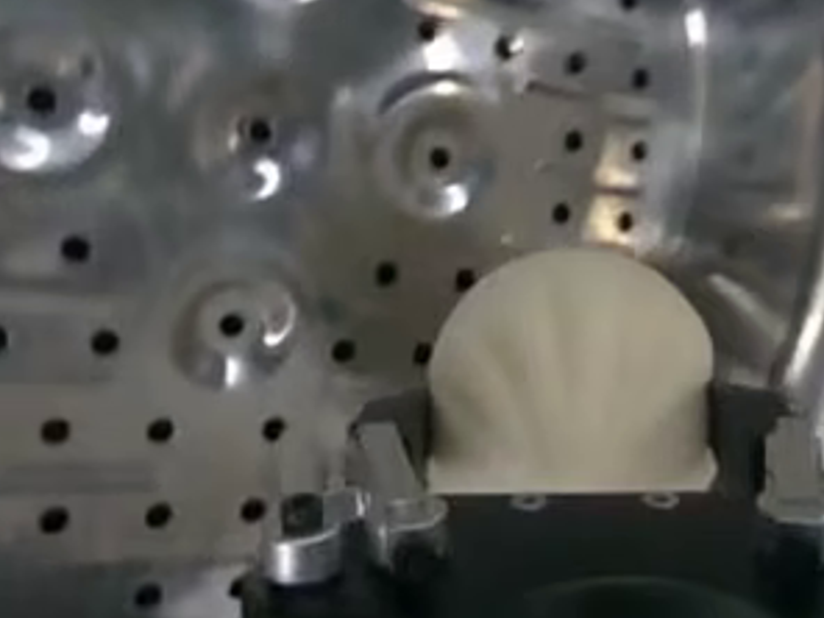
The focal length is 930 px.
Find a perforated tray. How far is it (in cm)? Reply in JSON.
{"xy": [54, 90], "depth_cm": 21.7}
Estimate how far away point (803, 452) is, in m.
0.183
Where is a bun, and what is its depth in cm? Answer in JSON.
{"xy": [566, 363], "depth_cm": 22.7}
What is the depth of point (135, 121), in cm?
22.7
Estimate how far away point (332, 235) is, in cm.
25.6
